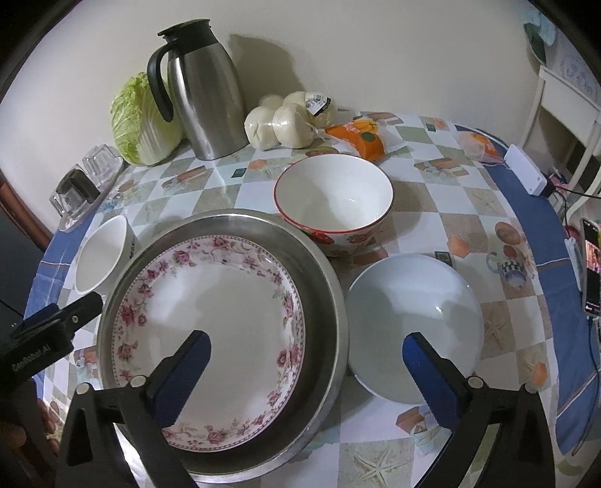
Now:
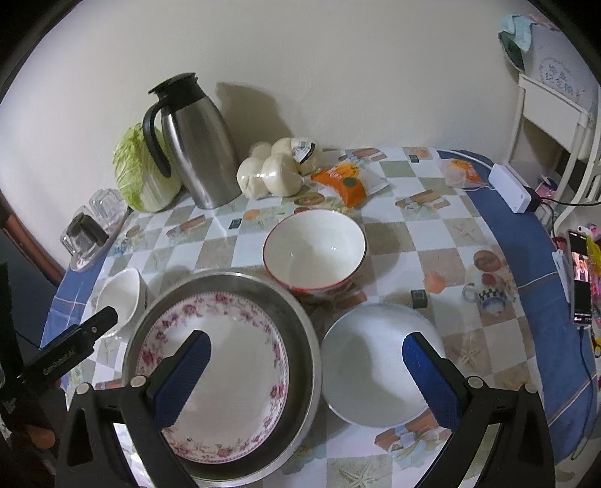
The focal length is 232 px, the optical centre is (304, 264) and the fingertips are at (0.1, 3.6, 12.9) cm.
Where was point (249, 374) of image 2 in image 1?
[250, 336]
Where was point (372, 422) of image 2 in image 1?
[398, 397]
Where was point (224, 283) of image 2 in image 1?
[224, 226]
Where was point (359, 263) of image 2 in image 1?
[386, 210]
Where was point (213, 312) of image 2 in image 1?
[209, 260]
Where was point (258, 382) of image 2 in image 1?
[262, 346]
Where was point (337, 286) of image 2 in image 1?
[362, 232]
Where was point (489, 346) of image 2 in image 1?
[512, 321]
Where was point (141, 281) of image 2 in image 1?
[128, 230]
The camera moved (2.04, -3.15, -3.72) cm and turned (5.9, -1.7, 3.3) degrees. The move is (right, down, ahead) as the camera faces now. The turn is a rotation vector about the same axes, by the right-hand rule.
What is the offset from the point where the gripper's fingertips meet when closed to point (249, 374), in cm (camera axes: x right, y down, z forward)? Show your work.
Match in image 1: (250, 336)
Lens distortion: too large to triangulate
Depth ≈ 20.9 cm
Right of the camera ≈ -5.5 cm
Down from the camera ≈ 11.1 cm
From the fingertips = (right, down, depth) - fingertips = (-5.5, 11.1, 20.9) - (0.1, 3.6, 12.9) = (-5.6, 7.5, 8.0) cm
Between the fingers? no
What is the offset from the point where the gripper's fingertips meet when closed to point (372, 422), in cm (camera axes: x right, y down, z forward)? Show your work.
Match in image 1: (398, 397)
Lens distortion: too large to triangulate
Depth ≈ 14.9 cm
Right of the camera ≈ 5.5 cm
Down from the camera ≈ 12.7 cm
From the fingertips = (right, down, depth) - fingertips = (5.5, 12.7, 14.9) - (0.1, 3.6, 12.9) = (5.4, 9.1, 2.0) cm
Between the fingers? no
